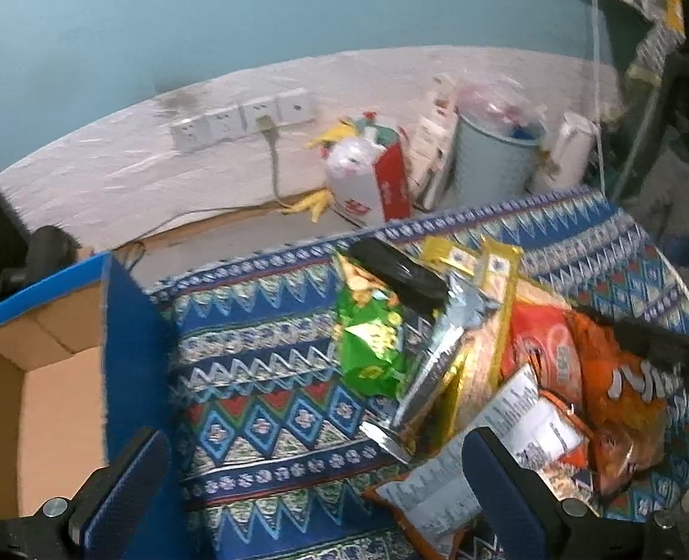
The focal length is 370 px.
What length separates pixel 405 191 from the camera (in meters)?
0.84

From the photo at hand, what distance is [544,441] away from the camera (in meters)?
0.20

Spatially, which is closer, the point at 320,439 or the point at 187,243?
the point at 320,439

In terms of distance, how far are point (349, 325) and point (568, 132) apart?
1.00m

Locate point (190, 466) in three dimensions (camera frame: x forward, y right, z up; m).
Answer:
(0.240, -0.118, -0.143)

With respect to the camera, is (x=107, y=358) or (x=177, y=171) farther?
(x=177, y=171)

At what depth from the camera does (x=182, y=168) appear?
2.689 ft

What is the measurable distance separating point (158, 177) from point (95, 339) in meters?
0.62

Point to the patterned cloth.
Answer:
[256,400]

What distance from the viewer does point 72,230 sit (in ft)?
2.63

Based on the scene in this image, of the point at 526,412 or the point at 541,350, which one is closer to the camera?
the point at 526,412

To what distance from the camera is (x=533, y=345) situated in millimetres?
289

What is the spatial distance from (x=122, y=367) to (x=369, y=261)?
0.20m

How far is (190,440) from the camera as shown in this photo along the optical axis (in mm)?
254

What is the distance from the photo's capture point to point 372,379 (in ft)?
0.88

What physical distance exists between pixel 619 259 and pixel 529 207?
0.14 meters

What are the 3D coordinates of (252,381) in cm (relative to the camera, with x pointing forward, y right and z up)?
(29.4, -7.7, -8.5)

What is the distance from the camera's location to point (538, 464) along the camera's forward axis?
7.49 inches

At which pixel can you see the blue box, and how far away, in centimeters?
(17, 400), 27.5 centimeters
